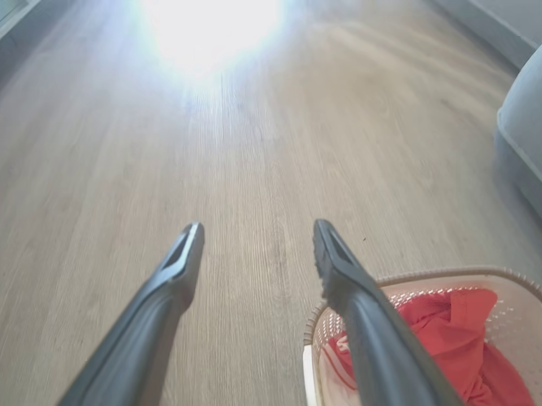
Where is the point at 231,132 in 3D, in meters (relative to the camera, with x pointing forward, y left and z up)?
(0.774, 0.112, 0.200)

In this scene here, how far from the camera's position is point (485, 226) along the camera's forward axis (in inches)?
20.81

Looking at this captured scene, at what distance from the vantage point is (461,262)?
1.628 ft

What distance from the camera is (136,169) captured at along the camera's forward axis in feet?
2.418

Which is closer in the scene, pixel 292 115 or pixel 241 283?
pixel 241 283

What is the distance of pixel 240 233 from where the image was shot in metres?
0.586

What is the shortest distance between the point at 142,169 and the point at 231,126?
27.3 centimetres

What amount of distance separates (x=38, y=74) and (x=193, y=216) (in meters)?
1.191

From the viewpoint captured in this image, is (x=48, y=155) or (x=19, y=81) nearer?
(x=48, y=155)

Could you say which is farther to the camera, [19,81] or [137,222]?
[19,81]

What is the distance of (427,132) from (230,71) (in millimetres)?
665

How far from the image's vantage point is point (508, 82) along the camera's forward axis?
759 mm

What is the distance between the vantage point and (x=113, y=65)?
3.637 feet

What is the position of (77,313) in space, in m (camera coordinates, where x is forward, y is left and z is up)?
(0.531, 0.380, -0.219)

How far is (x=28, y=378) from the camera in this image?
472 mm

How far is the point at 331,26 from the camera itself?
1056 millimetres

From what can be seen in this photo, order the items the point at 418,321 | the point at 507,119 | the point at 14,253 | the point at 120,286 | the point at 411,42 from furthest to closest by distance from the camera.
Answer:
the point at 411,42, the point at 14,253, the point at 120,286, the point at 507,119, the point at 418,321

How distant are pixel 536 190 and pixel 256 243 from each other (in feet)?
1.639

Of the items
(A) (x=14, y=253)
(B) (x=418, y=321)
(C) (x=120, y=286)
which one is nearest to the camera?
(B) (x=418, y=321)

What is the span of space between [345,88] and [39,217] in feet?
2.998

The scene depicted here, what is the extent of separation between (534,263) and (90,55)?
1.669 m

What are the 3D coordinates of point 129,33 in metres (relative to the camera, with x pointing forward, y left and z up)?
(1.276, 0.689, 0.824)

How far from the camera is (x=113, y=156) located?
2.567 ft
